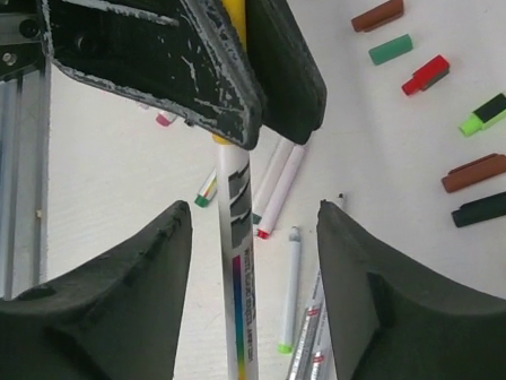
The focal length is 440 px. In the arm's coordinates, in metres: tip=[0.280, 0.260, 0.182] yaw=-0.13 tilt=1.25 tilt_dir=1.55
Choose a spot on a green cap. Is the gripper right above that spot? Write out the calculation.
Green cap: at (474, 124)
Where the gripper would land: (254, 211)
Offset right in the image ≈ 0.100 m
Offset up in the image ≈ 0.086 m
Image right, in the arm's axes = (cos(yaw), sin(yaw)) = (cos(-0.13), sin(-0.13)) = (0.992, -0.130)
Image up, in the arm's axes = (-sin(yaw), cos(yaw)) = (0.130, 0.992)
Move = offset right * image right + offset up * image up = 0.100 * (0.992, -0.130) + 0.086 * (0.130, 0.992) = (0.110, 0.072) m
Target = tip + move = (0.280, 0.260) + (0.110, 0.072) = (0.390, 0.332) m
Distance to move = sqrt(0.110^2 + 0.072^2) = 0.131 m
Lined up (within 0.02 m)? 0.131 >= 0.02, so no
